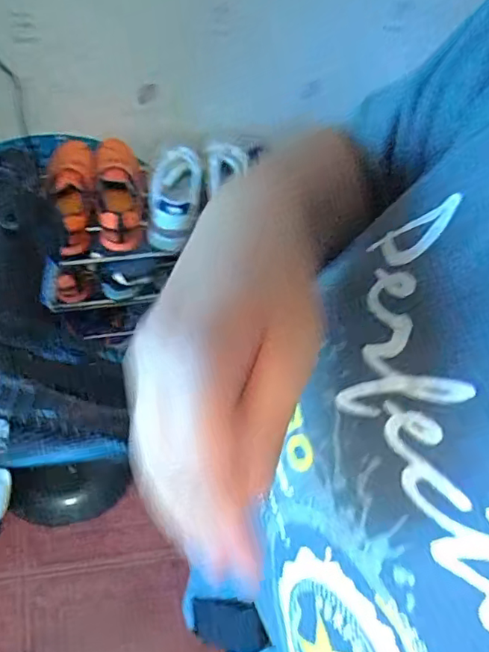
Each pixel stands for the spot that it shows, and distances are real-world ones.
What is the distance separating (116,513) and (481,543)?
3.619 ft

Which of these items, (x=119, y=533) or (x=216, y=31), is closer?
(x=216, y=31)

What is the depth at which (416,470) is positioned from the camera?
0.733 ft

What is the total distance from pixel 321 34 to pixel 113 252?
0.59m

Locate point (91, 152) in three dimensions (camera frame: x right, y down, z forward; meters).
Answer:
(-0.305, -0.341, 1.057)

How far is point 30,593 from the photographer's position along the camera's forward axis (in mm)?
1110

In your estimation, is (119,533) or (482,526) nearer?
(482,526)

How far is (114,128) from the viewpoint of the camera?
3.448 feet

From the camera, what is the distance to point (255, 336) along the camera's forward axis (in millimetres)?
181

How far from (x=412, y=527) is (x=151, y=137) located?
100.5 centimetres

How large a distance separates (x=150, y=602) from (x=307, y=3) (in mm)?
1231

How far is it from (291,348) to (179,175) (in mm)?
846

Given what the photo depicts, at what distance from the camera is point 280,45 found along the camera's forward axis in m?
1.06

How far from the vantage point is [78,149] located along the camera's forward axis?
1050mm

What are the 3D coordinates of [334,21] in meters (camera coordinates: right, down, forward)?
(0.164, -0.581, 1.085)

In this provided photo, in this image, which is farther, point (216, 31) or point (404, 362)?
point (216, 31)

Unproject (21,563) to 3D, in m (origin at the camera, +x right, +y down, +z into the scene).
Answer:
(-0.473, 0.500, 1.117)

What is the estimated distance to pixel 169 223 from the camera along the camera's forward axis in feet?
3.12

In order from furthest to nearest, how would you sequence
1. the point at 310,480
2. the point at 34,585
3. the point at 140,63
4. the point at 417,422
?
the point at 34,585
the point at 140,63
the point at 310,480
the point at 417,422

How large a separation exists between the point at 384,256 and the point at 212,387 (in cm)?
12.4

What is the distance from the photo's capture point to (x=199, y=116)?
3.594ft

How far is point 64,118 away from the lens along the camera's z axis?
1.01 m

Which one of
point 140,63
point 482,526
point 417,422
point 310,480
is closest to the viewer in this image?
point 482,526
